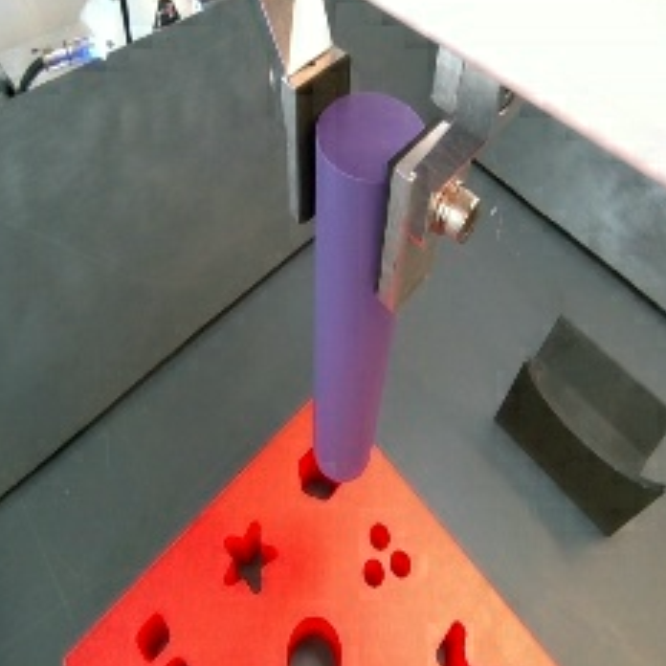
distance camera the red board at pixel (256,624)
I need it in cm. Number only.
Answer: 29.5
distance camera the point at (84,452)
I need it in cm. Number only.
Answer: 39.2
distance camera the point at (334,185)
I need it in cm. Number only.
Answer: 13.2
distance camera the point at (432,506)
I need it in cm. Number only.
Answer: 39.0
